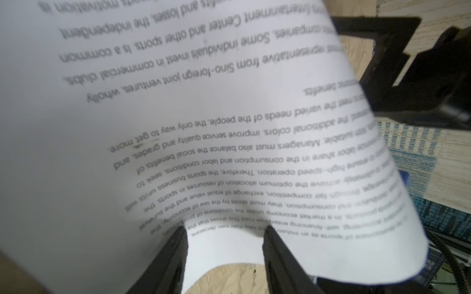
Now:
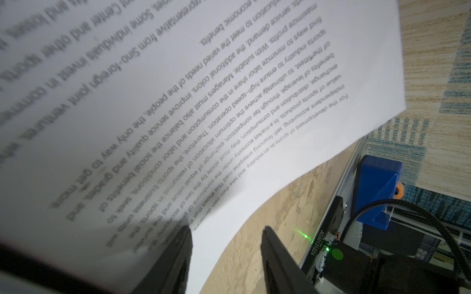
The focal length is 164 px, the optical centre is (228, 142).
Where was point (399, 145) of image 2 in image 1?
[407, 154]
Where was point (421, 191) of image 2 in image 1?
[429, 204]
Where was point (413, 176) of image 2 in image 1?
[421, 187]
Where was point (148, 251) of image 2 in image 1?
moved
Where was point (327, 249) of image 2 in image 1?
hidden
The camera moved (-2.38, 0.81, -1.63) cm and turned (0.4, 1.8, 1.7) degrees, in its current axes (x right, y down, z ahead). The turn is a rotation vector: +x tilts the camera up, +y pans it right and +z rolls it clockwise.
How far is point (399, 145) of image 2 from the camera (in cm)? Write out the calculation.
Same point in image 1: (407, 154)
Lens distortion: small
Corrected for the turn = (407, 154) rotated by (-0.4, -1.8, -1.7) degrees = (396, 150)
Disparity in y = 150 - 145 = 5 px, too small to triangulate
Depth ≈ 39.3 cm
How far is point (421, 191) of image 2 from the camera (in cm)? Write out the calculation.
Same point in image 1: (429, 204)
Lens distortion: small
Corrected for the turn = (429, 204) rotated by (-0.4, -1.8, -1.7) degrees = (419, 197)
Disparity in y = 197 - 191 = 6 px, too small to triangulate
Depth ≈ 43.5 cm
